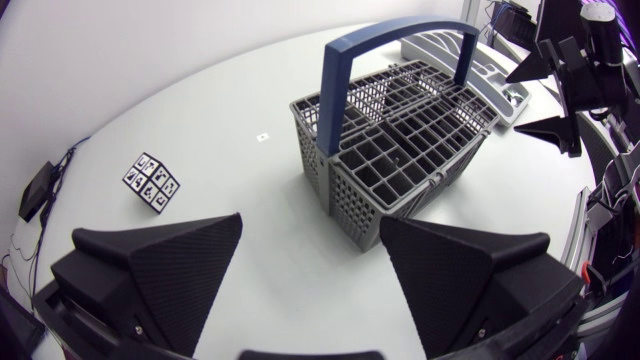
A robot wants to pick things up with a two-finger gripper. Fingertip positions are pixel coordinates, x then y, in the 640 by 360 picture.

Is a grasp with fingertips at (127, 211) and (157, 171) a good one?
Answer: No

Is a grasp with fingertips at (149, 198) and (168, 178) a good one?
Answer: No

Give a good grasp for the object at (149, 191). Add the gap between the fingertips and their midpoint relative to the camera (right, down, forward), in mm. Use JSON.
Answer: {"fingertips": [[132, 200], [168, 164]], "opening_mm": 88, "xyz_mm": [-251, 30, 290]}

